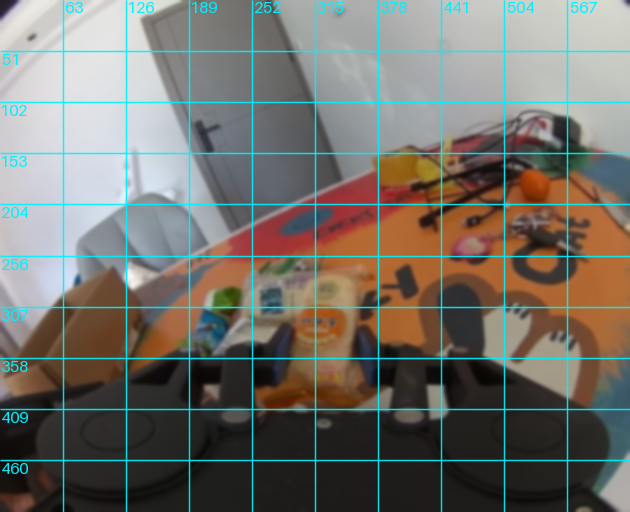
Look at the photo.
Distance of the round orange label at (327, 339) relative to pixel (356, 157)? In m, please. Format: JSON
{"answer_m": 1.607}
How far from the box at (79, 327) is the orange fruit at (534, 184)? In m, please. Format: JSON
{"answer_m": 0.548}
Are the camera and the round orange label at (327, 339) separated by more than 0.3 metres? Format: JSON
{"answer": false}
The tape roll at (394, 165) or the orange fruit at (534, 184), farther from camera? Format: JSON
{"answer": "tape roll"}
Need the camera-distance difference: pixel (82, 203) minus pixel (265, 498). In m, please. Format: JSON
{"answer_m": 1.451}
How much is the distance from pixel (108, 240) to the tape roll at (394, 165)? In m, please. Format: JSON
{"answer_m": 0.925}
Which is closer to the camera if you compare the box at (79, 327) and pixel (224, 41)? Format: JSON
{"answer": "box at (79, 327)"}
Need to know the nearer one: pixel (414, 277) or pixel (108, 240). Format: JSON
{"answer": "pixel (414, 277)"}
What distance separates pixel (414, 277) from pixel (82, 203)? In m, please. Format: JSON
{"answer_m": 2.166}
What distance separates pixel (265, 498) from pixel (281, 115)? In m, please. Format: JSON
{"answer_m": 1.996}
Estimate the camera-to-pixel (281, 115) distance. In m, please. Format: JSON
{"answer_m": 1.750}
